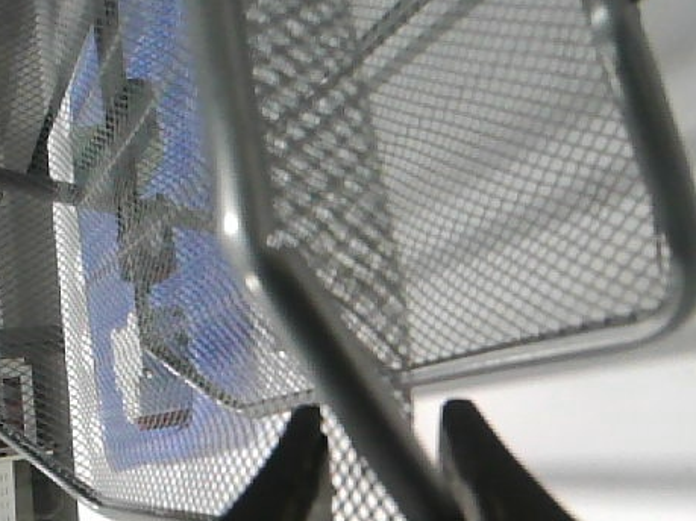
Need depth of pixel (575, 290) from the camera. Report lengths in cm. 20.2 centimetres
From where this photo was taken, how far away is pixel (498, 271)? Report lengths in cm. 21.8 centimetres
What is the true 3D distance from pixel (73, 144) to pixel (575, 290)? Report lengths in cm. 18.8 centimetres
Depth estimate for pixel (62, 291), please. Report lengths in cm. 28.4 centimetres
